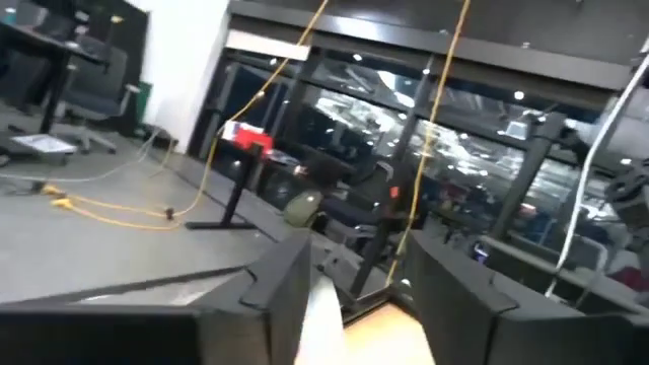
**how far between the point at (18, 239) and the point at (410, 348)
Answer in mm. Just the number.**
2056

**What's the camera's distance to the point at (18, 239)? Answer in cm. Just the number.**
164

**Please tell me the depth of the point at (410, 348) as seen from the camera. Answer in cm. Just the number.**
46

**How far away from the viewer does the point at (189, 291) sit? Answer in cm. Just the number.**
182

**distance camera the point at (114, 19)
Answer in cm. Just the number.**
263

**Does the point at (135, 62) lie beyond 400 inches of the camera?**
Nope.

